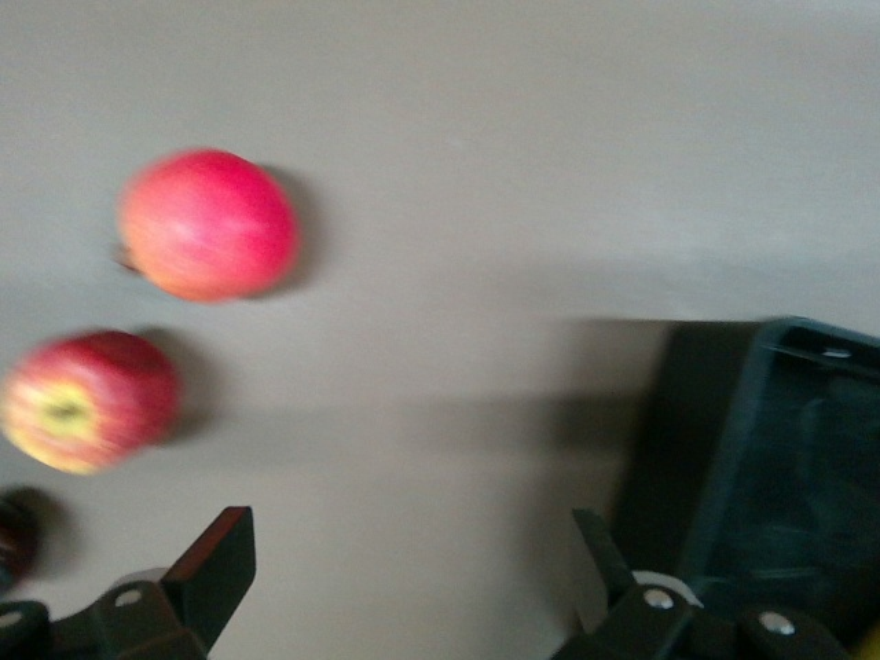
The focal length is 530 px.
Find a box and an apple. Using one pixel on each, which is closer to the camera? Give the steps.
Box: at (770, 455), depth ≈ 32.7 cm
Apple: at (87, 399), depth ≈ 24.8 cm
Comparison: 24.8 < 32.7
Closer: apple
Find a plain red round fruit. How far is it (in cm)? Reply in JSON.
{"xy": [208, 224], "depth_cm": 23.4}
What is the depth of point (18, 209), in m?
0.298
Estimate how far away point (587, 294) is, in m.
0.314
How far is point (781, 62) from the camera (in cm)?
30.3
